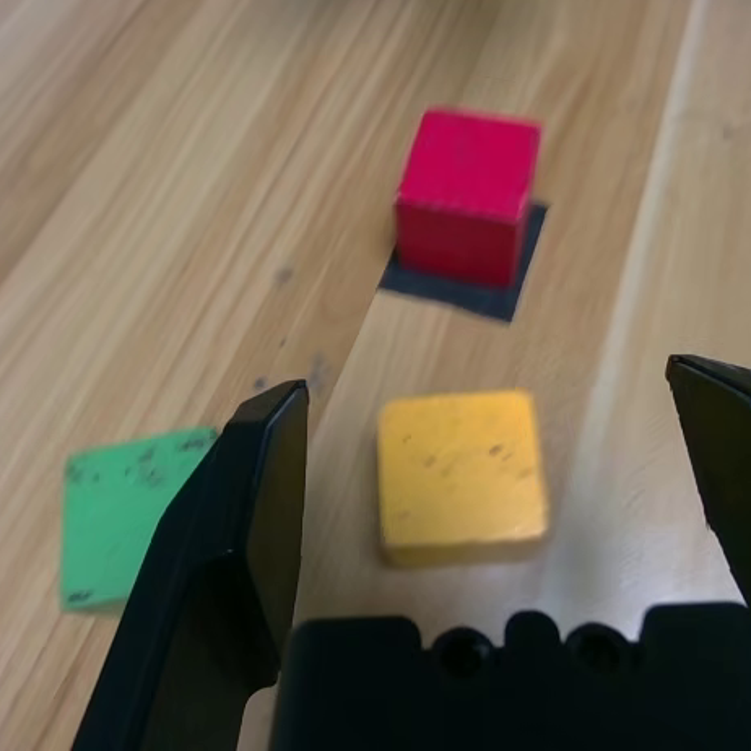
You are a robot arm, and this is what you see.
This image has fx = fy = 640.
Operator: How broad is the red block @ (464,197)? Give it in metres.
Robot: 0.039 m.
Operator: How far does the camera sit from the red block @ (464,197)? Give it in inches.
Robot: 7.6 in.
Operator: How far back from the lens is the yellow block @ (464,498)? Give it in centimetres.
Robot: 16.3 cm.
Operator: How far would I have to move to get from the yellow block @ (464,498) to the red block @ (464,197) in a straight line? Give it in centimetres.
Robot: 8.9 cm.
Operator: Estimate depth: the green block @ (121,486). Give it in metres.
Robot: 0.162 m.
